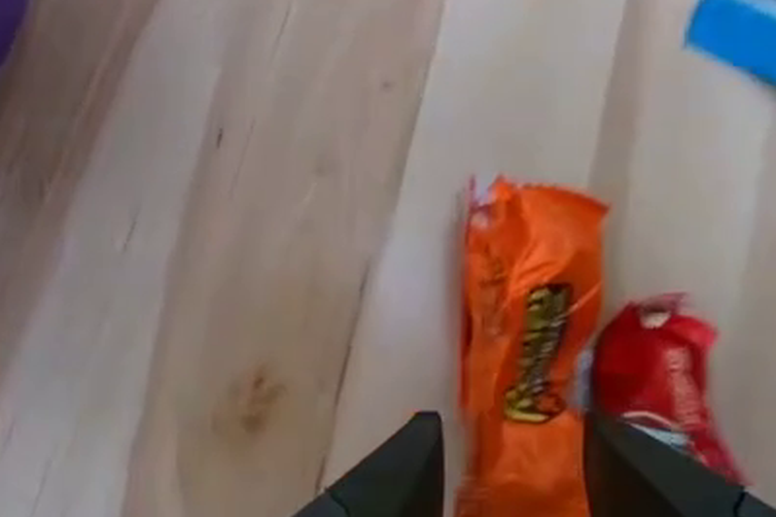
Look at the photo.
Suppose a light puff of air blows the red candy at (658, 372) slightly toward the camera's left. Do the red candy at (658, 372) and the orange candy at (528, 401) end up closer together or further apart? Closer together.
If someone looked at this image through the back of the sheet, on which side of the red candy at (658, 372) would they see the orange candy at (528, 401), left or right? Right.
